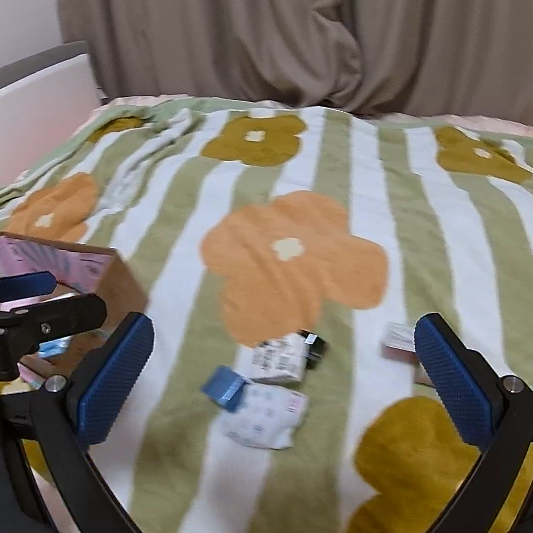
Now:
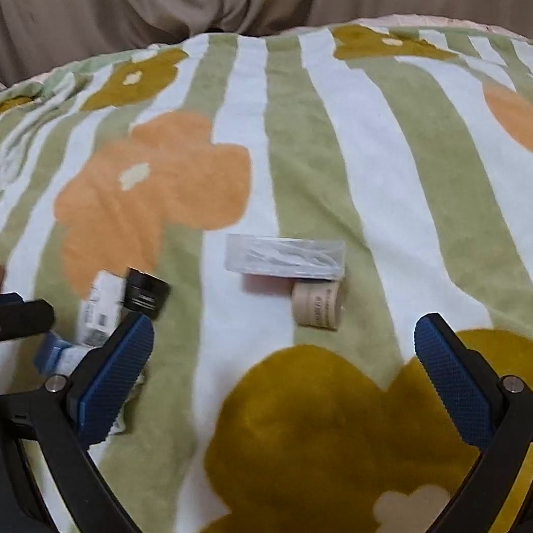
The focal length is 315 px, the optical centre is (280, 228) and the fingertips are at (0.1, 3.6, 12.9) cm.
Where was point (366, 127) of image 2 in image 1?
[469, 250]
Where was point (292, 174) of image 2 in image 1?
[418, 278]
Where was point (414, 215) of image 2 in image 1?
[490, 318]
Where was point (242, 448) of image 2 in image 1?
[382, 456]
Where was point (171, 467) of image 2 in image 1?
[325, 472]
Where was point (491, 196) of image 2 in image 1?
out of view
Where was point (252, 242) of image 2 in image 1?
[394, 326]
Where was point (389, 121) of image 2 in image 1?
[485, 247]
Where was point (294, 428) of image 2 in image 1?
[413, 445]
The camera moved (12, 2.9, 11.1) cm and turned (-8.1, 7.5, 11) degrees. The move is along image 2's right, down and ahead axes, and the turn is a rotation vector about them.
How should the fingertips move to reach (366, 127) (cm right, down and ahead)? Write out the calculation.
In image 1: (469, 250)
Lens distortion: too large to triangulate
Depth by eye ~ 30.0 cm
Right of the camera ~ 8.8 cm
Down from the camera ~ -10.2 cm
Offset = (right, down, depth) - fingertips = (8.8, -10.2, 30.0) - (0.1, 3.6, 12.9) = (8.7, -13.8, 17.1) cm
Is that point where the fingertips would close? no
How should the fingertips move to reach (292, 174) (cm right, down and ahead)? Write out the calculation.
In image 1: (418, 278)
Lens distortion: too large to triangulate
Depth by eye ~ 28.7 cm
Right of the camera = (x - centre x) * depth / focal length = (292 - 280) * 28.7 / 315 = 1.1 cm
Down from the camera = (y - centre y) * depth / focal length = (174 - 228) * 28.7 / 315 = -4.9 cm
Offset = (right, down, depth) - fingertips = (1.1, -4.9, 28.7) - (0.1, 3.6, 12.9) = (1.0, -8.5, 15.8) cm
Is that point where the fingertips would close? no
